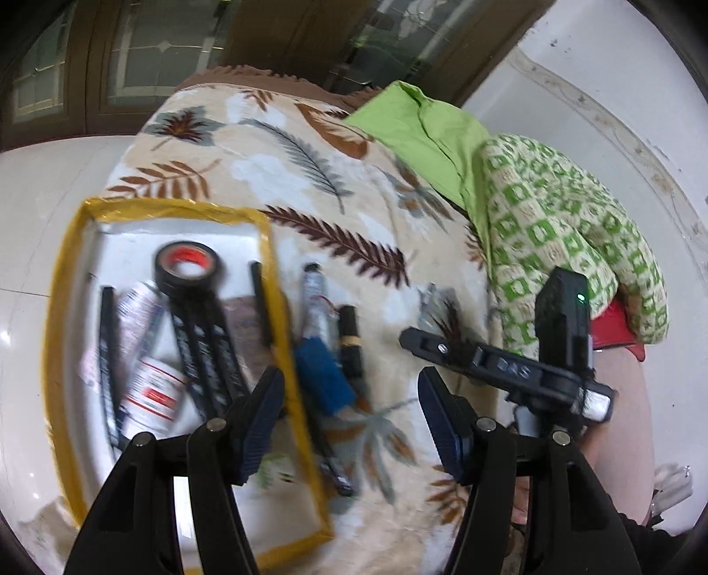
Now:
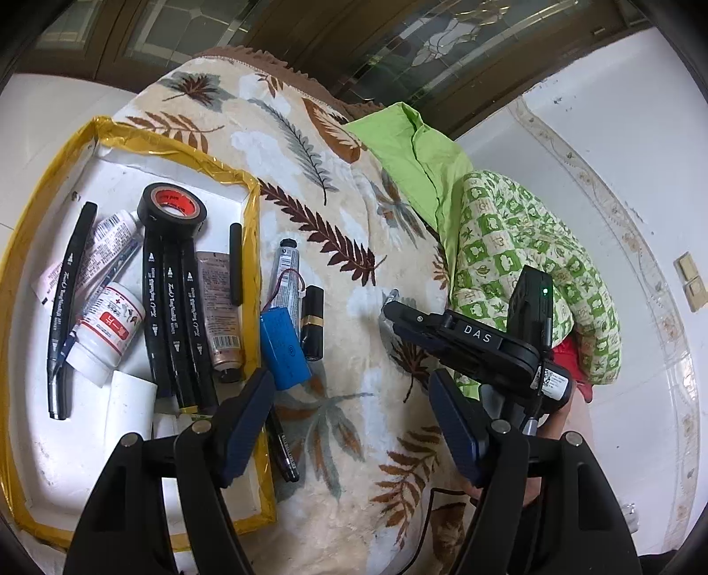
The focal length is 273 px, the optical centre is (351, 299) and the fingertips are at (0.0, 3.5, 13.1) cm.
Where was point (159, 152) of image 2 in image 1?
[157, 213]
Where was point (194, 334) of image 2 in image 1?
[234, 385]
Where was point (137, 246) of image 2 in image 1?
[162, 312]
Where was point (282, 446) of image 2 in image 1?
[334, 467]
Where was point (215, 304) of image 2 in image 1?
[249, 350]
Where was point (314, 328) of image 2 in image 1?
[350, 348]
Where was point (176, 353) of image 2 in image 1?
[221, 406]
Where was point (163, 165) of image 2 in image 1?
[167, 223]
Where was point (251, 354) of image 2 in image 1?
[292, 390]
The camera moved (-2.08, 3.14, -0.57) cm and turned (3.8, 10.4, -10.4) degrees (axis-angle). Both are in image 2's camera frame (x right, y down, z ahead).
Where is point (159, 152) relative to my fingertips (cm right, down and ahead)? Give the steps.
Match in image 1: (157, 213)
Lens distortion: too large to triangulate
Estimated depth ~ 16.9 cm
Right of the camera ~ -16.9 cm
Down from the camera ~ -12.9 cm
From the fingertips = (right, down, depth) - fingertips = (-16.9, -12.9, 16.9) - (0.0, 3.5, 13.1) = (-16.9, -16.4, 3.8) cm
Would the fingertips close on that exact spot? no
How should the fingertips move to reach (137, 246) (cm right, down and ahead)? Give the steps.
Match in image 1: (162, 312)
Lens distortion: too large to triangulate
Estimated depth ~ 16.1 cm
Right of the camera ~ -16.6 cm
Down from the camera ~ -4.1 cm
From the fingertips = (right, down, depth) - fingertips = (-16.6, -4.1, 16.1) - (0.0, 3.5, 13.1) = (-16.6, -7.6, 3.0) cm
Would the fingertips close on that exact spot? no
